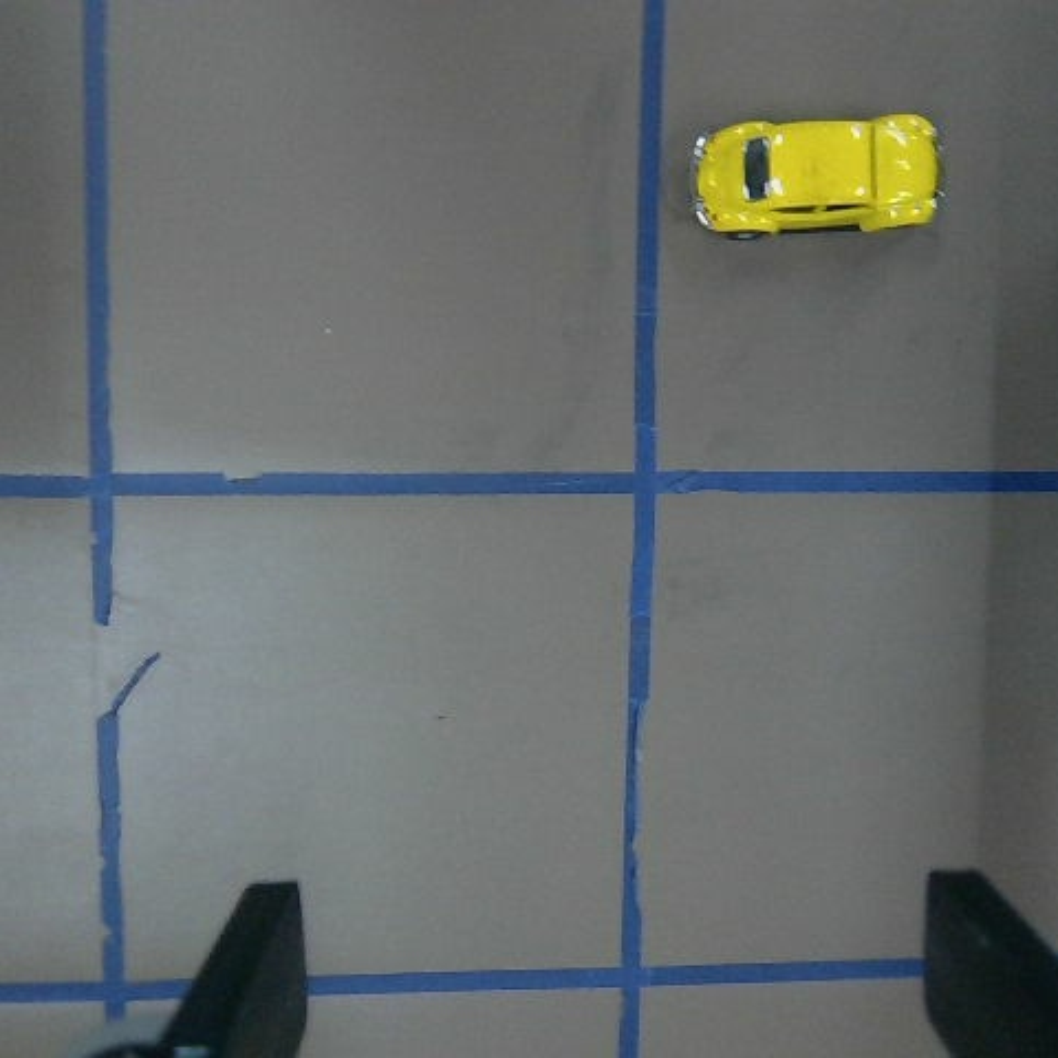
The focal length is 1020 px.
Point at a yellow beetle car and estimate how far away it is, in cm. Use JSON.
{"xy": [770, 177], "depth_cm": 43.8}
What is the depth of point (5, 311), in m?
0.452
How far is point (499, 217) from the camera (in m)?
0.460
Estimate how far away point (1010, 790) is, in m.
0.501
